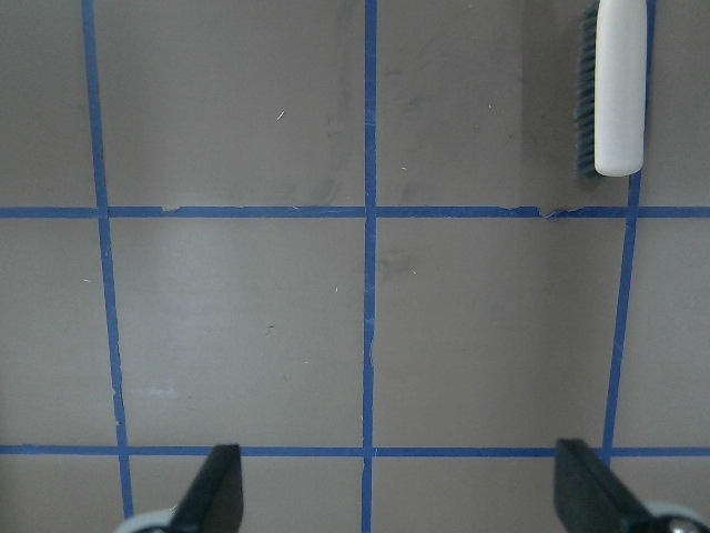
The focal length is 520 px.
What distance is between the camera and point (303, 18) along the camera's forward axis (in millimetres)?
438

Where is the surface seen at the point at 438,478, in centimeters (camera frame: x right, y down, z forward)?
(8.3, 21.2, 52.2)

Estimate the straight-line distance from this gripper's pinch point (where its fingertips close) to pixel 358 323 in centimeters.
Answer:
33.0

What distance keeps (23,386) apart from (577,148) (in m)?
0.573

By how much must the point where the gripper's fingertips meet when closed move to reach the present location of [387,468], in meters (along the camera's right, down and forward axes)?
(0.019, 0.144, 0.360)

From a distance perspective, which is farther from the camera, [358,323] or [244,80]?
[358,323]

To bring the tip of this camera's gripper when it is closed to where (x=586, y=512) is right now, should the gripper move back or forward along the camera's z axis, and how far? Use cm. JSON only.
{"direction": "back", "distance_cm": 3.5}

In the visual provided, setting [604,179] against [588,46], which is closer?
[588,46]

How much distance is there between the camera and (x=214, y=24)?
0.440 m

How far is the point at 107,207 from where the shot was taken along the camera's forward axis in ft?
1.547

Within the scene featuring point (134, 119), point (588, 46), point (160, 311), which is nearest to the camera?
point (588, 46)

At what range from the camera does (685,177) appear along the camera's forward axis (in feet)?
1.505

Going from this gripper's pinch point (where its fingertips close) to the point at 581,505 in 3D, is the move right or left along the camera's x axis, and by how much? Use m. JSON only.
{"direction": "right", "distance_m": 0.044}

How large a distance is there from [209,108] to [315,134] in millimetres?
96

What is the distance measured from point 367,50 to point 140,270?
0.287 m

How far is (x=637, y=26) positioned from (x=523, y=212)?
0.166 meters

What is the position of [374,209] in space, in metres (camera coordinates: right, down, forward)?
(0.016, -0.054, 0.469)

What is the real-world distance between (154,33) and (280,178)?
161mm

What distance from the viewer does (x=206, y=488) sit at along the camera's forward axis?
4.72 inches

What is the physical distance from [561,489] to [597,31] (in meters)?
0.368

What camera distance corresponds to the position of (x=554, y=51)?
17.32 inches

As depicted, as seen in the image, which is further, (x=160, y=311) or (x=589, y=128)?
(x=160, y=311)

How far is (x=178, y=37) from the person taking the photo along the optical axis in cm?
44.2

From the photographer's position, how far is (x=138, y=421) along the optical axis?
1.686 feet

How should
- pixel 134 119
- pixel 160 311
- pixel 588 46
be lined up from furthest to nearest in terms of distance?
pixel 160 311
pixel 134 119
pixel 588 46

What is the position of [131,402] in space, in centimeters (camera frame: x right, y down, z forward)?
(-22.3, 13.3, 51.0)

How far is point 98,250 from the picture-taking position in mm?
480
